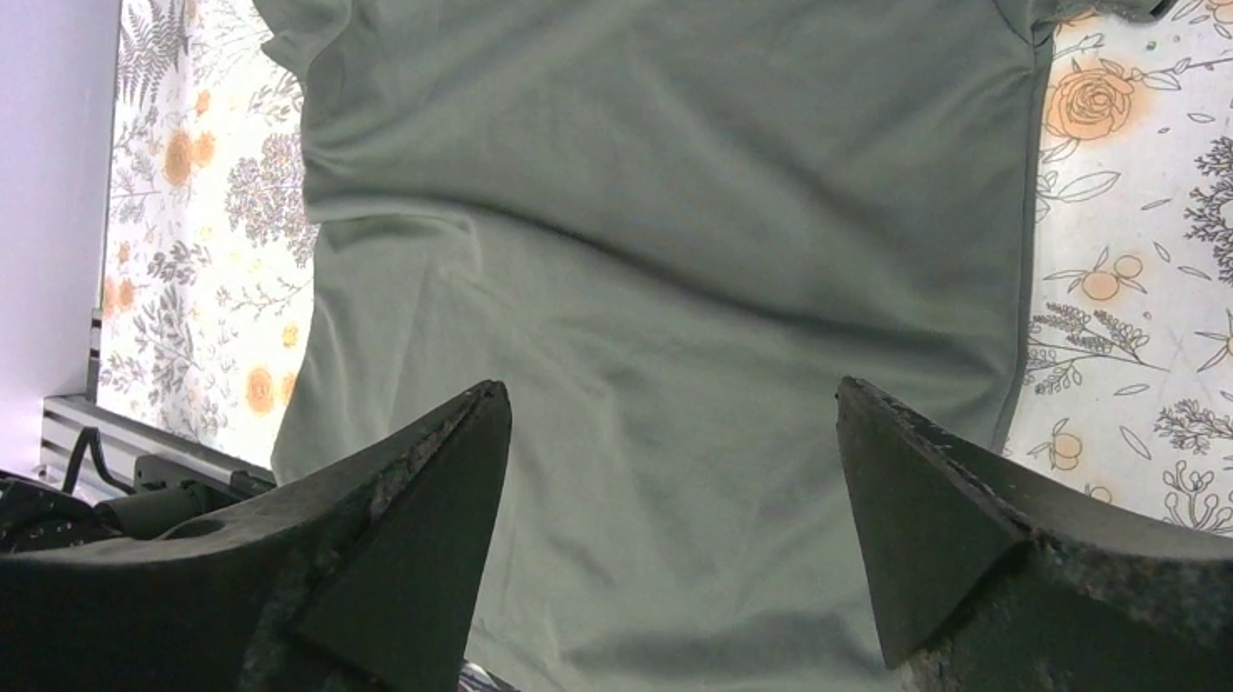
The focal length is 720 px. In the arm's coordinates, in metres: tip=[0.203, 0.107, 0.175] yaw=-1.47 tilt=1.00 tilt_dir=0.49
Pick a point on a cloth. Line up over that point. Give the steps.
Cloth: pixel (671, 117)
Going straight down, the gripper lands at: (885, 351)
Offset right in the picture ~ -0.102 m
Offset up in the picture ~ 0.110 m
Picture right, in the arm's axes = (cos(yaw), sin(yaw)) = (cos(-1.47), sin(-1.47)) = (0.101, -0.995)
Picture up, in the arm's axes = (-sin(yaw), cos(yaw)) = (0.995, 0.101)
Move = offset right * picture right + offset up * picture up = -0.102 * (0.101, -0.995) + 0.110 * (0.995, 0.101) = (0.099, 0.113) m
New position = tip + move = (0.203, 0.107) + (0.099, 0.113) = (0.302, 0.220) m
Distance to move = sqrt(0.099**2 + 0.113**2) = 0.150 m
Lined up before the move (within 0.02 m)? 0.150 >= 0.02, so no
